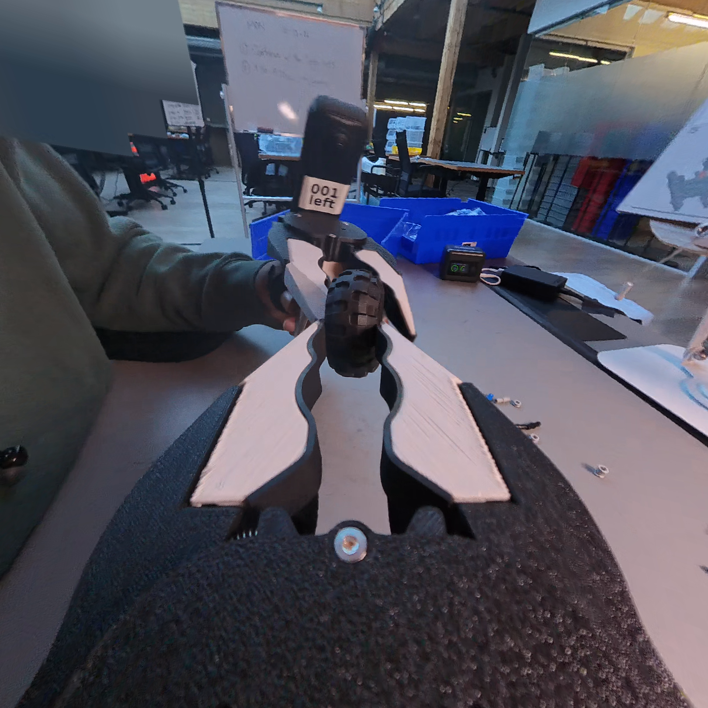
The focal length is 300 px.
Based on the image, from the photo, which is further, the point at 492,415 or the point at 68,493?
the point at 68,493

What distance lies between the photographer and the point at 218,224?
350.7 cm

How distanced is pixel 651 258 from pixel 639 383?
4.46 metres

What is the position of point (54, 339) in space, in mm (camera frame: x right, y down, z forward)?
(-237, -11, 235)

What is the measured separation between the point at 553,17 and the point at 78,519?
21.828 ft

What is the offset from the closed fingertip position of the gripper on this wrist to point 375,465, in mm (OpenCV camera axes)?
(18, 106, 91)

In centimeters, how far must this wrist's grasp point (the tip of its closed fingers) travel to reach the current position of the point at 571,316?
49.7

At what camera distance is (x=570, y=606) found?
4.5 cm

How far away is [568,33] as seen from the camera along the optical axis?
406.7cm

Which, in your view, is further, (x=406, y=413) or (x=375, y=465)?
(x=375, y=465)

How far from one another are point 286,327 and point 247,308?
6.0 cm

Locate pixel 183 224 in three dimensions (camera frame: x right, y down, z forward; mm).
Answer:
(-1952, -1485, 3393)

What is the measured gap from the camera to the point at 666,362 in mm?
389

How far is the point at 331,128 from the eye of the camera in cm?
21.1

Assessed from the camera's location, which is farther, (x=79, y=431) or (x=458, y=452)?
(x=79, y=431)

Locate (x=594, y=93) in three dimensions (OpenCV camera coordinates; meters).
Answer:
(3.070, -3.324, 3.796)

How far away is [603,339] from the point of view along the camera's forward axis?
17.15 inches

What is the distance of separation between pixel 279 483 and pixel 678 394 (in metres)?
0.47

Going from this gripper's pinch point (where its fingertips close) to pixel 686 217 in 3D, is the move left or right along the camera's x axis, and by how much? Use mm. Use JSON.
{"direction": "right", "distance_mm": 352}

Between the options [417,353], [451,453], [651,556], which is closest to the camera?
[451,453]

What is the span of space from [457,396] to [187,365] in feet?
1.07

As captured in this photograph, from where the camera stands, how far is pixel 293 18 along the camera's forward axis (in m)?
1.81

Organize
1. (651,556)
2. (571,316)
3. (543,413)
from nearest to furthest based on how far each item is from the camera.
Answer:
(651,556)
(543,413)
(571,316)

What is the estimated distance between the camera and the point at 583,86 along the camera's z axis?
3.92 metres

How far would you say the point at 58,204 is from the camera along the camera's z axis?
0.28 meters

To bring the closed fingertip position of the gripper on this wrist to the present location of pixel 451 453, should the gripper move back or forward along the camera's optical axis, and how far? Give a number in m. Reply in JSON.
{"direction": "back", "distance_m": 0.080}

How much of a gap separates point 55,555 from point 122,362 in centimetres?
20.5
